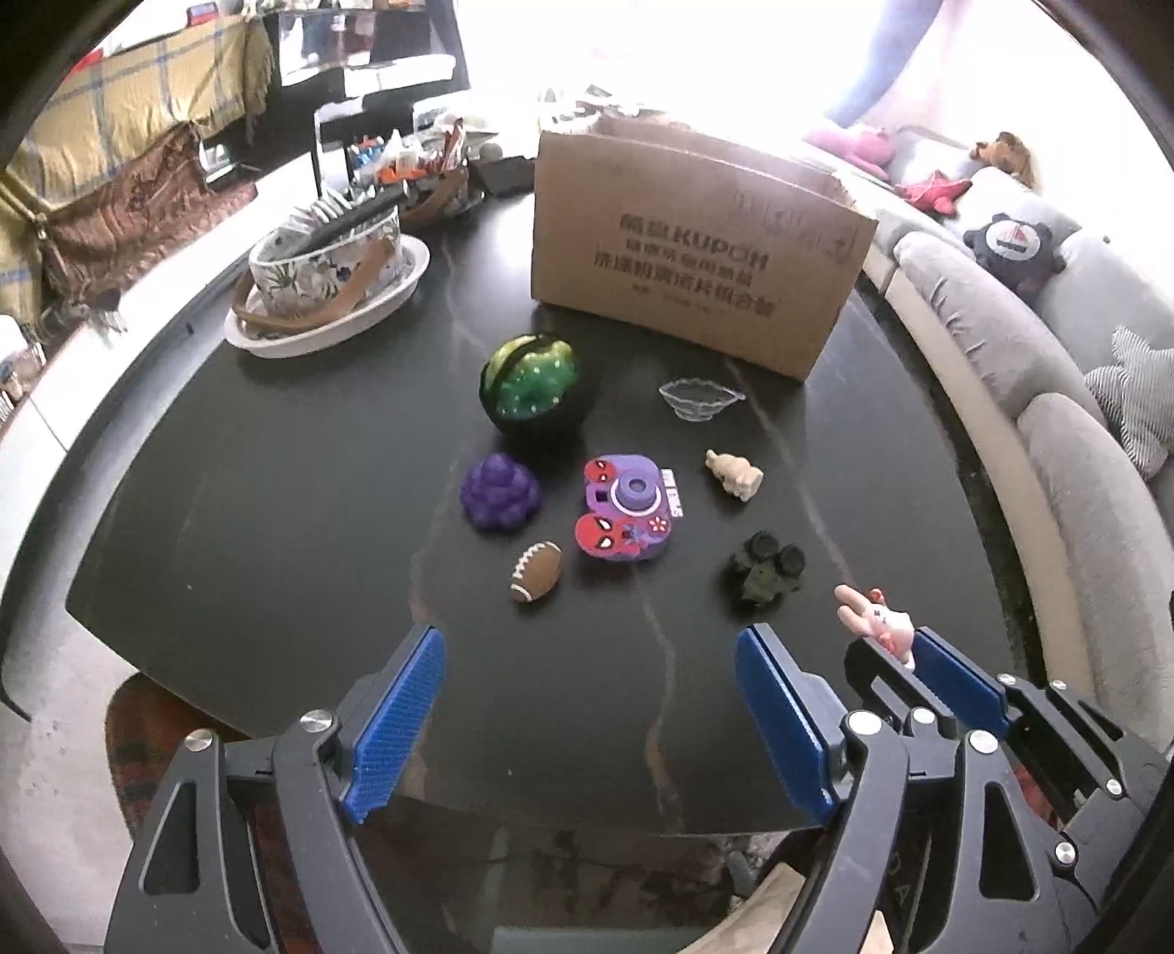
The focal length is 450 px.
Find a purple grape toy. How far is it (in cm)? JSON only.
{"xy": [499, 492], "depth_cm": 21.6}
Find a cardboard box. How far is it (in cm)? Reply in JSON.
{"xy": [715, 243], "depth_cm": 25.9}
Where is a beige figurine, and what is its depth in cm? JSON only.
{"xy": [739, 478], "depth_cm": 24.0}
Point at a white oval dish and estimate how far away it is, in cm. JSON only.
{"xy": [397, 293], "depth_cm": 31.6}
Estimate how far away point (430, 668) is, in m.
0.108
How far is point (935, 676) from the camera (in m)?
0.119
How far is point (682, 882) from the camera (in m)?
0.421
